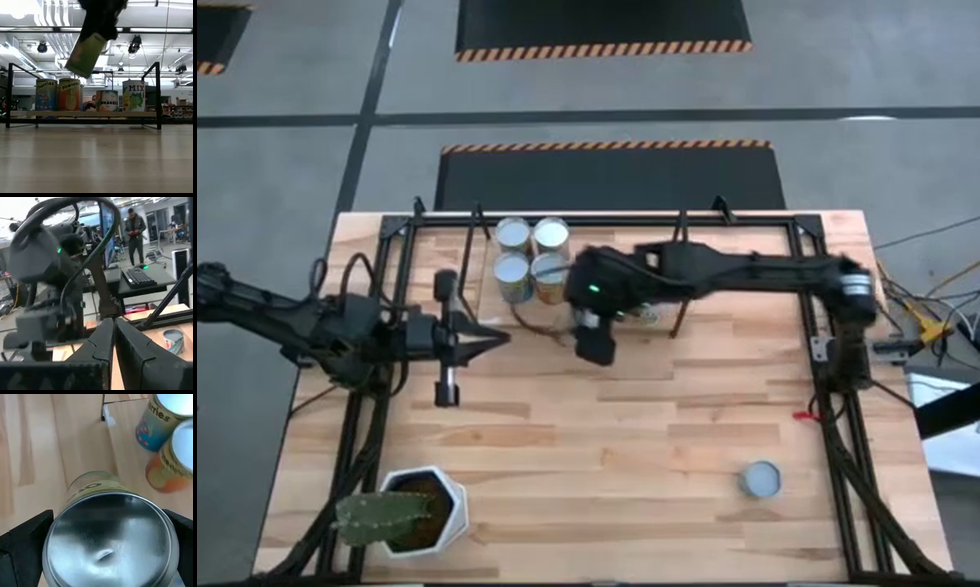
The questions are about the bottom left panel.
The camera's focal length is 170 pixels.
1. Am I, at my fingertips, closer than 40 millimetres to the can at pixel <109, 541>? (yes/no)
Yes
